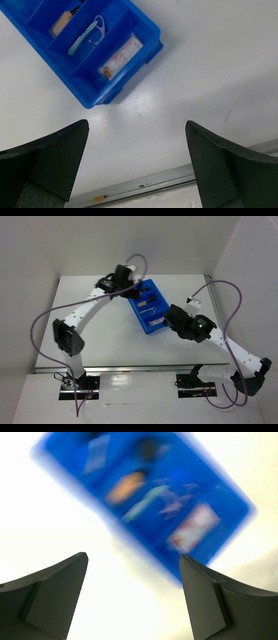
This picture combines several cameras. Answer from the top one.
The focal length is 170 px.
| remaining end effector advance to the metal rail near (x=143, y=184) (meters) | 0.027 |
